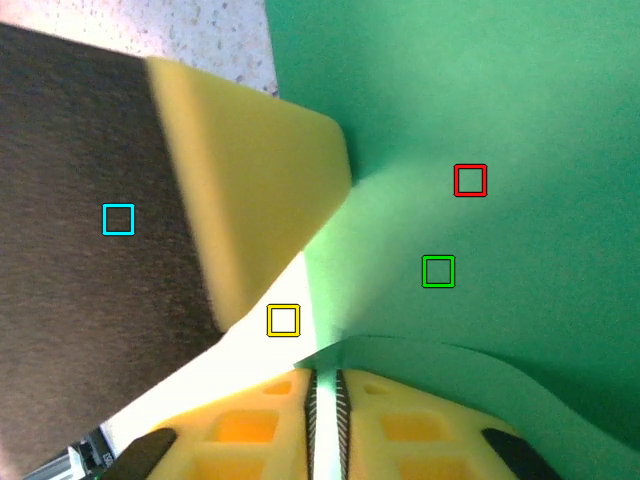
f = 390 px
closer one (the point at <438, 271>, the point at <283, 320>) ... the point at <438, 271>
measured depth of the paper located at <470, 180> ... 6.5 cm
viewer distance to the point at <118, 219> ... 4.7 cm
